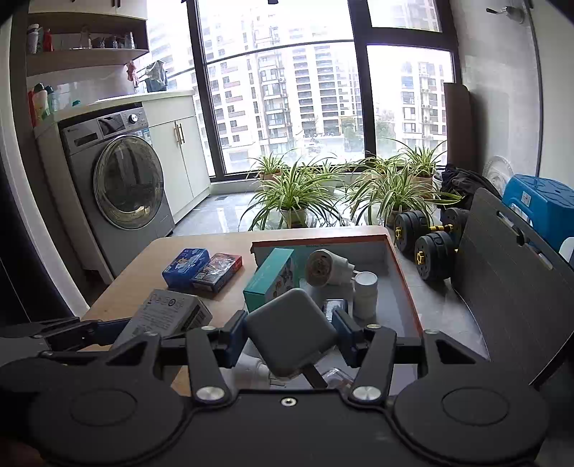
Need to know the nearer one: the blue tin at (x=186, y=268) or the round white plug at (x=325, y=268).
the round white plug

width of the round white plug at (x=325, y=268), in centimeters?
4.7 centimeters

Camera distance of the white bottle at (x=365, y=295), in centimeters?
31.1 centimeters

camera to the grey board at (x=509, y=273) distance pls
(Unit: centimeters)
52.3 centimeters

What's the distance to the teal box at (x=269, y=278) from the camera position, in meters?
0.319 meters

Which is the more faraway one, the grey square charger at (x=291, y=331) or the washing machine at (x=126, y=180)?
the washing machine

